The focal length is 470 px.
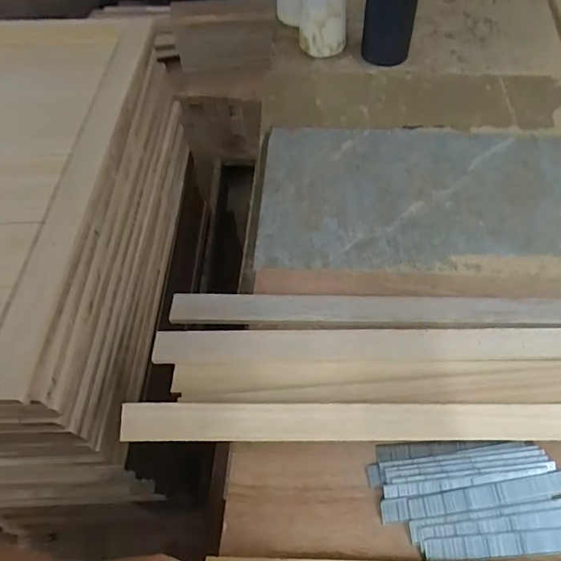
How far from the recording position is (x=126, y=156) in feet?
1.633

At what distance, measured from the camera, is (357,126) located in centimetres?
55.0

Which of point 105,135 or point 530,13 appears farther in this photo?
point 530,13

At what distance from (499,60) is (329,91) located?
0.246 meters

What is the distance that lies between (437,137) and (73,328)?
42.7 cm

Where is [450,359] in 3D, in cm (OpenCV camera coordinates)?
(13.1, 6.1, 34.9)

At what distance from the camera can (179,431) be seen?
1.071 feet

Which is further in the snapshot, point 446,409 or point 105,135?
point 105,135

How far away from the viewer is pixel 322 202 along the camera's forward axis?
0.479 m

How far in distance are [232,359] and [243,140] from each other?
3.570 feet

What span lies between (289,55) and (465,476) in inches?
21.54

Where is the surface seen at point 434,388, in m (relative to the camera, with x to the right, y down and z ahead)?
(0.113, 0.080, 0.334)

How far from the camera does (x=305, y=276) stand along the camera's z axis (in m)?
0.418

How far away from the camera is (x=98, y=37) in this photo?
0.550 m

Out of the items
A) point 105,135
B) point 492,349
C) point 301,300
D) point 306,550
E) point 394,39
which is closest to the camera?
point 306,550

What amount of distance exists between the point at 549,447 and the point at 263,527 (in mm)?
207

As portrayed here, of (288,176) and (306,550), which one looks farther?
(288,176)

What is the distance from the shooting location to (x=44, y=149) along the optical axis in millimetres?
460

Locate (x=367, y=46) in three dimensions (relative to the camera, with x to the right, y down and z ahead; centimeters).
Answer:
(11.9, -31.4, 62.7)

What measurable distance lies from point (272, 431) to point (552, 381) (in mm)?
210

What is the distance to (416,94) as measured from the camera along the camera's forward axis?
22.83 inches

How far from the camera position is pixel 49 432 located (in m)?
0.366

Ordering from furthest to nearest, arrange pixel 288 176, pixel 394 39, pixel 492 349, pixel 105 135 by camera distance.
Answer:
pixel 394 39
pixel 288 176
pixel 105 135
pixel 492 349
